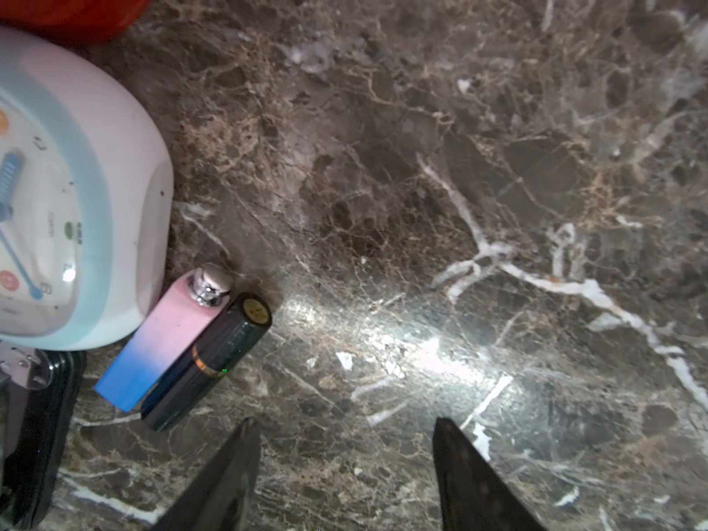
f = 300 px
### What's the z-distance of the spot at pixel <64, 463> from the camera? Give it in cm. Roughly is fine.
Maybe 18 cm.

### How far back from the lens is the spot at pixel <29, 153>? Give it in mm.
Roughly 87 mm.

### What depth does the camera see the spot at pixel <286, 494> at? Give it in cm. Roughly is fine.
That's 17 cm.

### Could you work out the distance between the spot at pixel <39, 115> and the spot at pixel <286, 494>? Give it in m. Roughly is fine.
~0.20 m

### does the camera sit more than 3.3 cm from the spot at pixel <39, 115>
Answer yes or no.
yes

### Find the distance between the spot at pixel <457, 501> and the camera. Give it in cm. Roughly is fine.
Somewhere near 8 cm.

